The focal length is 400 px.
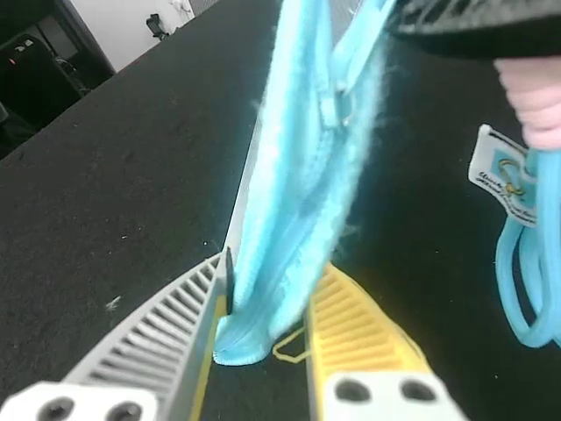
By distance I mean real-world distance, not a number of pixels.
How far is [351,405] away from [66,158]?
44.5 centimetres

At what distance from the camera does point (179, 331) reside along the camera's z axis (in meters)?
0.096

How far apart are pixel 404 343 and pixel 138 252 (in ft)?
0.906

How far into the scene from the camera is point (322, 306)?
0.350ft

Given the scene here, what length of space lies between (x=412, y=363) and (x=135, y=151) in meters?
0.378

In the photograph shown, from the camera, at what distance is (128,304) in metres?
0.299

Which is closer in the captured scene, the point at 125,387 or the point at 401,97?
the point at 125,387

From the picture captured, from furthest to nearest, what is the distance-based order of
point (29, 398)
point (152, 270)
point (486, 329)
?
point (152, 270) > point (486, 329) > point (29, 398)

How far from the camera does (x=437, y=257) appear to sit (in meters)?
0.255

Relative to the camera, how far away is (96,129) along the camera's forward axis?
1.495ft

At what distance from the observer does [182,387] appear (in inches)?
3.33

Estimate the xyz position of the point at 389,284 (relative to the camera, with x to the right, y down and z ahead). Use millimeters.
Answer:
(75, 51, 251)

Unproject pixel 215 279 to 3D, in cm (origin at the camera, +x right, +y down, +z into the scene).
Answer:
(-1.6, 2.1, 11.3)

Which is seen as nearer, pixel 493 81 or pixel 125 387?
pixel 125 387

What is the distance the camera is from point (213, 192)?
34.6 cm

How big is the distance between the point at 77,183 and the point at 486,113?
1.241ft

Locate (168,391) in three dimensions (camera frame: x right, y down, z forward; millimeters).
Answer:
(-21, 38, 80)

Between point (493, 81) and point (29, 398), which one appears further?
point (493, 81)

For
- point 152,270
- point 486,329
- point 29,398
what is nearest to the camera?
point 29,398

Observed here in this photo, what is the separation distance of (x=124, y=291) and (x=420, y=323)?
21.4 centimetres

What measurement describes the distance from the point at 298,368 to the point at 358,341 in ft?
0.509

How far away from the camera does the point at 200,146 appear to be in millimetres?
387

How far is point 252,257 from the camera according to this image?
113 millimetres
